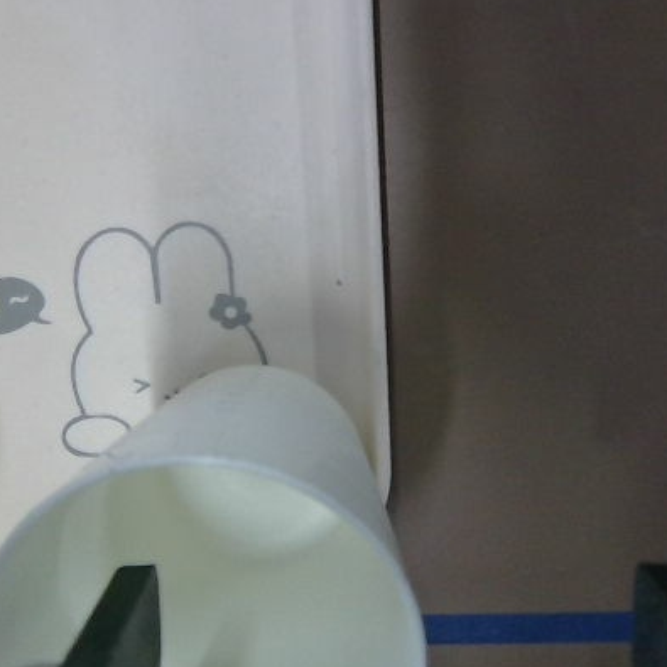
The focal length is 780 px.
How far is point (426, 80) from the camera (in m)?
0.19
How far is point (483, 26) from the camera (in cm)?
18.9
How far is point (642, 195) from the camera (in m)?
0.20
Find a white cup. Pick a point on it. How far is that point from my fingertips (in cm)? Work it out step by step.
Where the fingertips would meet: at (404, 581), depth: about 16.0 cm
White cup: at (244, 490), depth: about 21.7 cm
Ahead = object depth - fingertip depth = 21.7 - 16.0 = 5.7 cm
Right of the fingertips: about -4.0 cm
Down from the fingertips: about -0.5 cm
Straight-line distance = sqrt(ahead^2 + right^2 + down^2) = sqrt(5.7^2 + (-4.0)^2 + (-0.5)^2) = 7.0 cm
